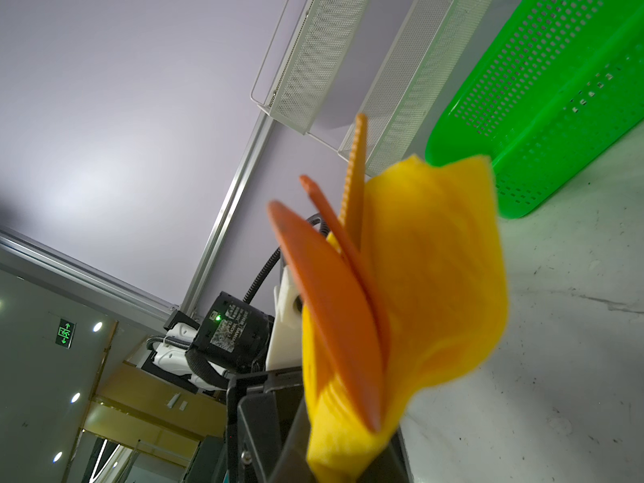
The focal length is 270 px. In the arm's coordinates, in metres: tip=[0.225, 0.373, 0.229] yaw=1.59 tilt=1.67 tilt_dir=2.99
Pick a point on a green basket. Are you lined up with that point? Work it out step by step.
Green basket: at (619, 67)
Going straight down, the gripper lands: below the picture
Gap right in the picture ≈ 0.239 m
Gap up in the picture ≈ 0.166 m
Picture right, in the arm's axes = (cos(yaw), sin(yaw)) = (cos(1.59), sin(1.59)) = (-0.019, 1.000)
Picture up, in the arm's axes = (-sin(yaw), cos(yaw)) = (-1.000, -0.019)
Move = gap right · picture right + gap up · picture up = 0.239 · (-0.019, 1.000) + 0.166 · (-1.000, -0.019) = (-0.171, 0.236) m
Target = tip + move = (0.225, 0.373) + (-0.171, 0.236) = (0.054, 0.609) m
Distance to move = √((-0.171)² + 0.236²) = 0.291 m
Lined up (within 0.02 m)? 0.291 ≥ 0.02, so no
